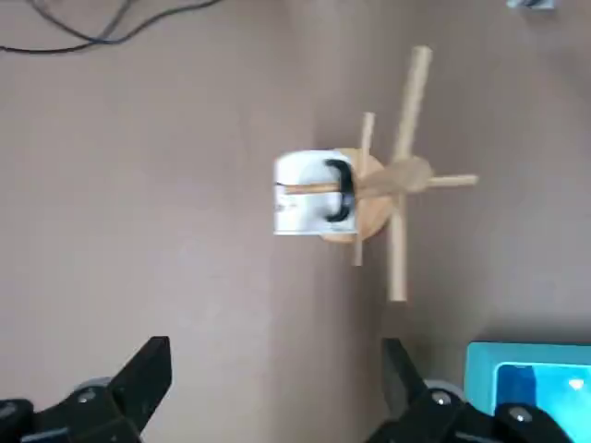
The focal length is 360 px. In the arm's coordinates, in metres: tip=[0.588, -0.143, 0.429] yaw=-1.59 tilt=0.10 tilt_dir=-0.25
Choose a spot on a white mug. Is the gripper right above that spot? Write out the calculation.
White mug: at (301, 216)
Going straight down, the gripper lands at: (290, 251)
Error right in the picture: about 0.014 m
Error up in the picture: about 0.055 m
Picture right, in the arm's axes = (cos(yaw), sin(yaw)) = (cos(-1.59), sin(-1.59)) = (-0.019, -1.000)
Picture up, in the arm's axes = (-sin(yaw), cos(yaw)) = (1.000, -0.019)
Move = error right * picture right + error up * picture up = 0.014 * (-0.019, -1.000) + 0.055 * (1.000, -0.019) = (0.055, -0.015) m
Goal = tip + move = (0.588, -0.143) + (0.055, -0.015) = (0.643, -0.158) m
Length of the move = sqrt(0.055^2 + (-0.015)^2) = 0.057 m
Lined up (within 0.02 m)? 0.057 >= 0.02, so no
